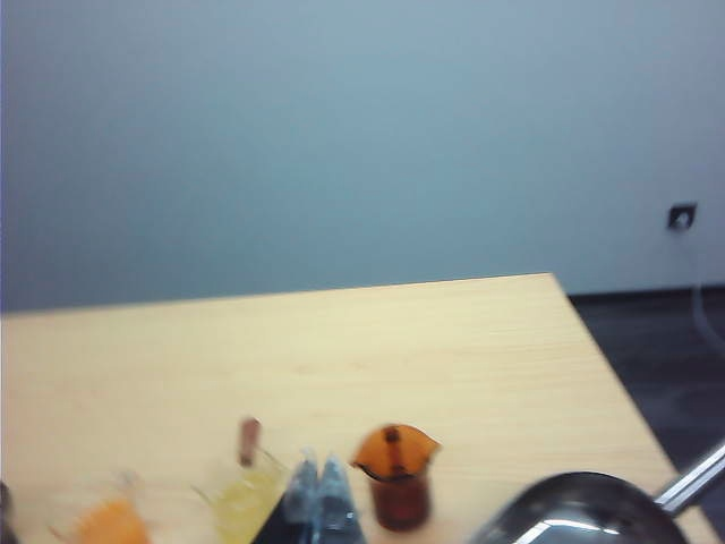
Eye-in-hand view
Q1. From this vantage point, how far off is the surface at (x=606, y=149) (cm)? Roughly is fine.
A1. 175cm

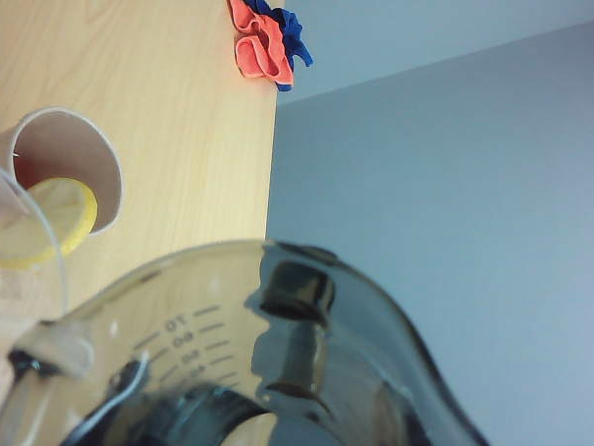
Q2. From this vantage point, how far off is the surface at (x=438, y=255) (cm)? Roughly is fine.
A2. 164cm

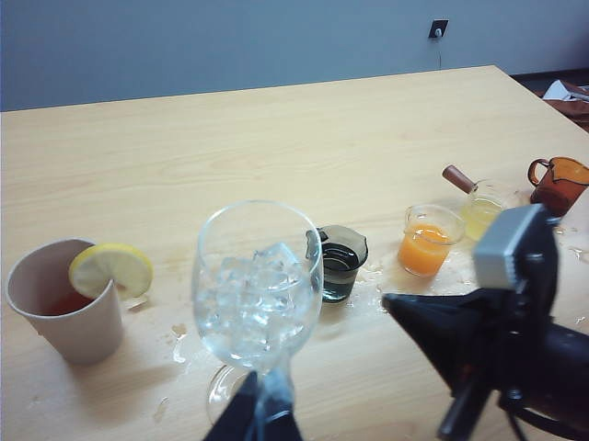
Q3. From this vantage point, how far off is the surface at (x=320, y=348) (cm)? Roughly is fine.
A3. 40cm

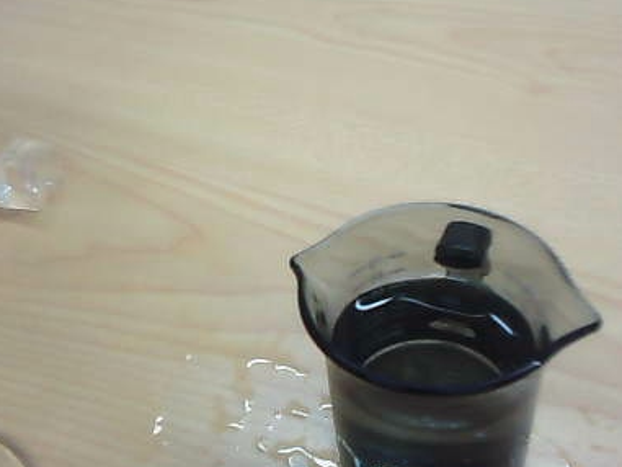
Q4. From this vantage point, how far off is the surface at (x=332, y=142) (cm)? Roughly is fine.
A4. 32cm

